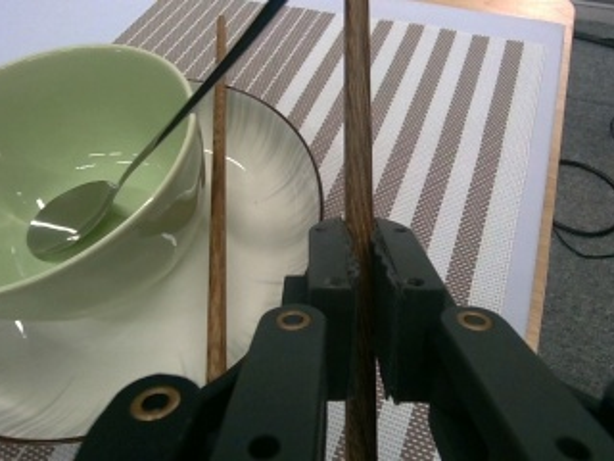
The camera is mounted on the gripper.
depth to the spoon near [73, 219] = 7.6 in
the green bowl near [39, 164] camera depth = 8.0 in
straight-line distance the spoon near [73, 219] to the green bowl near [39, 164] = 1.4 in
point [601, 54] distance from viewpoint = 48.6 in
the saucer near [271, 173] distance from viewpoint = 8.4 in
